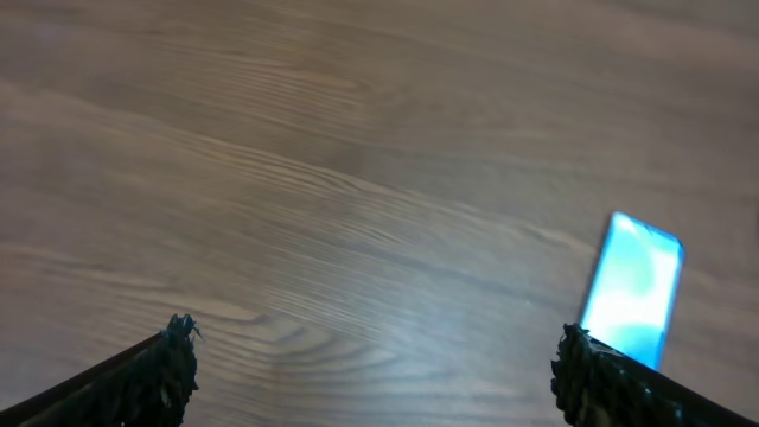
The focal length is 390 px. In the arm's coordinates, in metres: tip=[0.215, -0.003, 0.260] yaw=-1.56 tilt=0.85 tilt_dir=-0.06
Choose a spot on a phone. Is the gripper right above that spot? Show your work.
Phone: at (633, 288)
Spot straight below the gripper: (354, 367)
Offset right in the image ≈ 0.274 m
Offset up in the image ≈ 0.074 m
Image right, in the arm's axes = (cos(yaw), sin(yaw)) = (cos(-1.56), sin(-1.56)) = (0.011, -1.000)
Image up, in the arm's axes = (-sin(yaw), cos(yaw)) = (1.000, 0.011)
Move = offset right × image right + offset up × image up = 0.274 × (0.011, -1.000) + 0.074 × (1.000, 0.011) = (0.077, -0.273) m
Goal = tip + move = (0.215, -0.003) + (0.077, -0.273) = (0.292, -0.276) m
Distance to move = √(0.077² + (-0.273)²) = 0.284 m
Lined up (within 0.02 m)? 0.284 ≥ 0.02, so no
